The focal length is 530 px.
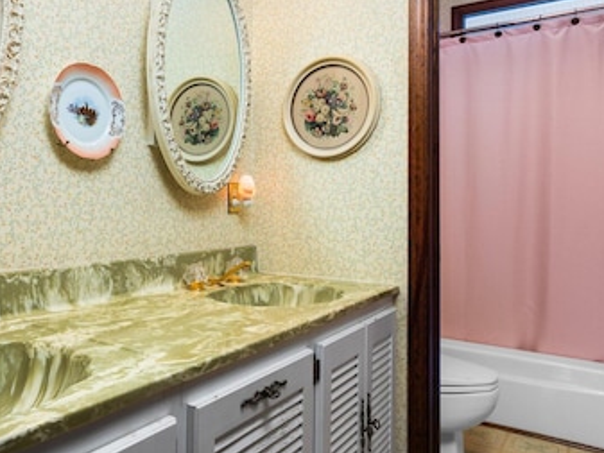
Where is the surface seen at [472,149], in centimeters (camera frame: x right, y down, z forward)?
(93, -44, 320)

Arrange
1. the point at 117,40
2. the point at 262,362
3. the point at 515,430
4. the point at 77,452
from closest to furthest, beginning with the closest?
the point at 77,452
the point at 262,362
the point at 117,40
the point at 515,430

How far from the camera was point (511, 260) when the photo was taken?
3.14 metres

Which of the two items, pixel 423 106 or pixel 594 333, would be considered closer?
pixel 423 106

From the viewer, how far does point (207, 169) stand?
6.35 feet

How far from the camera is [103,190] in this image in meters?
1.54

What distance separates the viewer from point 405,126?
1.96 metres

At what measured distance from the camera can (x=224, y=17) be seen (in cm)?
202

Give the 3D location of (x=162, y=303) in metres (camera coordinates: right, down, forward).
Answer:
(-0.42, 0.23, 1.55)

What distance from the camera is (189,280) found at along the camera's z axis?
1.81 meters

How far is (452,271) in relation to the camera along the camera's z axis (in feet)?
10.7

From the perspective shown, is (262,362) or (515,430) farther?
(515,430)

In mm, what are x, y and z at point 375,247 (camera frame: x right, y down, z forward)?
(253, 74, 2033)

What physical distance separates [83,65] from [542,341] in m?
2.67

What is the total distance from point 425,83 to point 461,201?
145 cm

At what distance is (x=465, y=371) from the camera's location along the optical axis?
249 centimetres

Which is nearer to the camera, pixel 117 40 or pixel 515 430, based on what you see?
pixel 117 40

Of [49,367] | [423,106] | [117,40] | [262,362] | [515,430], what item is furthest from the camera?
[515,430]

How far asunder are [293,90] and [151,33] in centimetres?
68

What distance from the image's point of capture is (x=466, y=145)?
3.22 meters

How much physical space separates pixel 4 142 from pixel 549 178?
2.69 metres

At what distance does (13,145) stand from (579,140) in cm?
274

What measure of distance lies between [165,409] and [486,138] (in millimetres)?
2685
